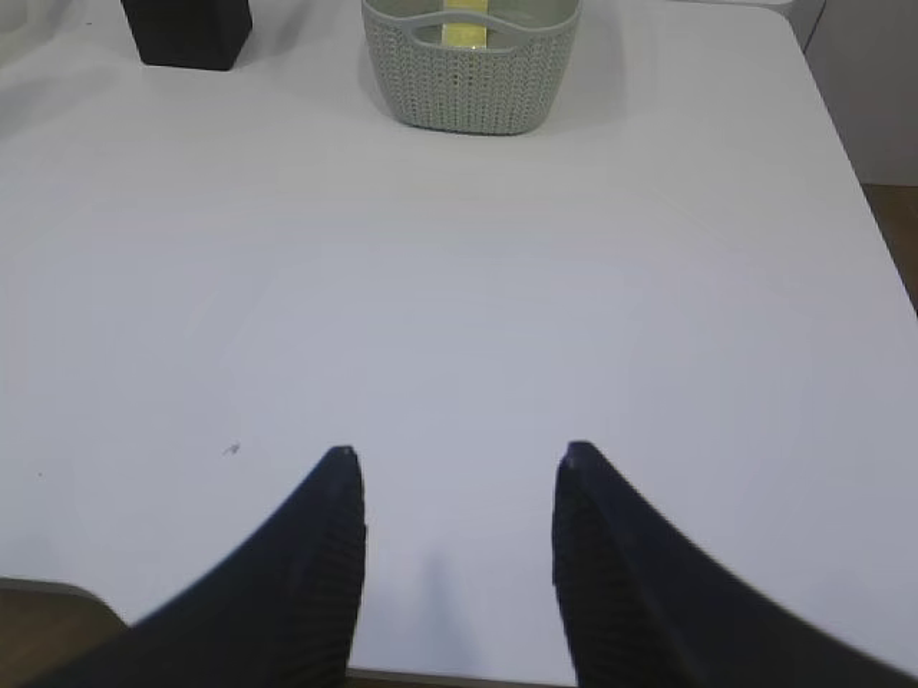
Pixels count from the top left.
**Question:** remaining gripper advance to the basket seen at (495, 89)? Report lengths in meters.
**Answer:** 0.414 m from the fingertips.

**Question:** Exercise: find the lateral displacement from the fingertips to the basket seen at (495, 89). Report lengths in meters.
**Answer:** It comes to 0.036 m right.

